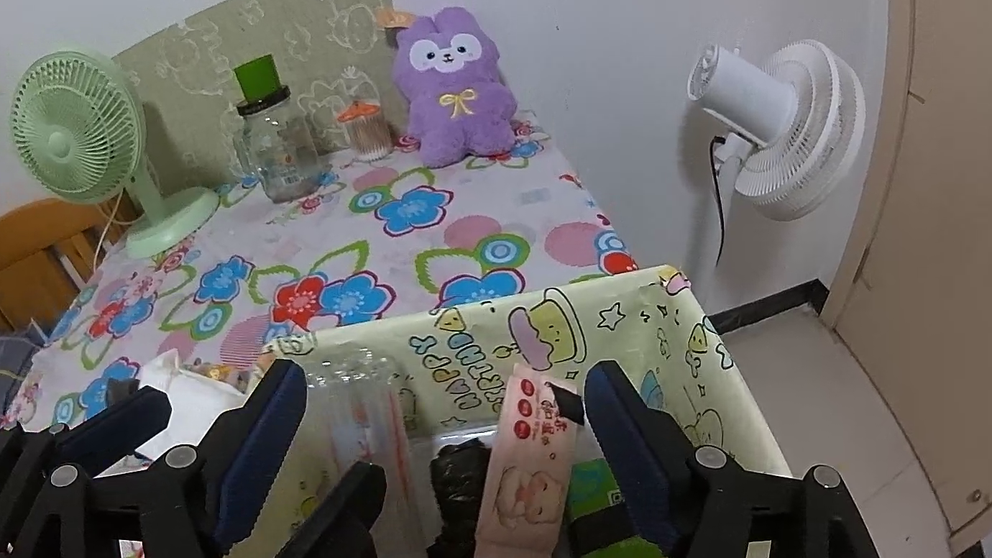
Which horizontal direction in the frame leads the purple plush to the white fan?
right
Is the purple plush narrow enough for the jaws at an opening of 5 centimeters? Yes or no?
No.
